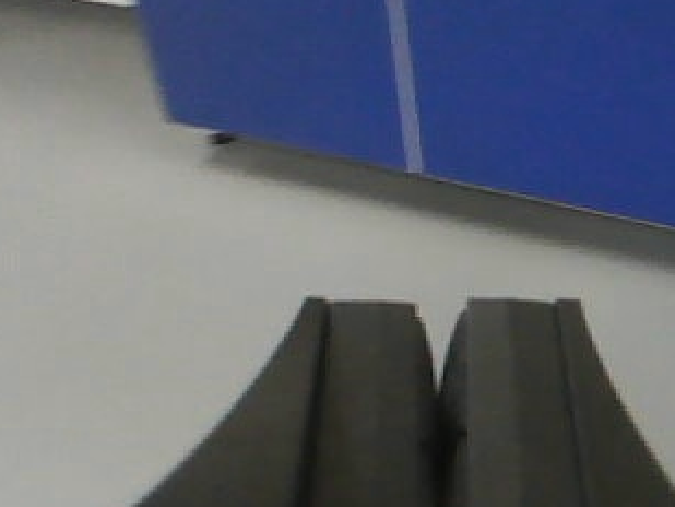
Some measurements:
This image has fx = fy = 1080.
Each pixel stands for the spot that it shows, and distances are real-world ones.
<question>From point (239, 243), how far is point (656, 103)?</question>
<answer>0.62 m</answer>
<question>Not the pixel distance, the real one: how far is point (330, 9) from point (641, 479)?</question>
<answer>1.22 m</answer>
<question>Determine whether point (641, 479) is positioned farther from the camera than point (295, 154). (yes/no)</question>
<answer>no</answer>
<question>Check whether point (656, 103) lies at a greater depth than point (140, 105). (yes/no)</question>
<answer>no</answer>
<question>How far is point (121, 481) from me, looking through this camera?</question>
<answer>1.26 m</answer>
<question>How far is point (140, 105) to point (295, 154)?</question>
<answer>0.32 m</answer>
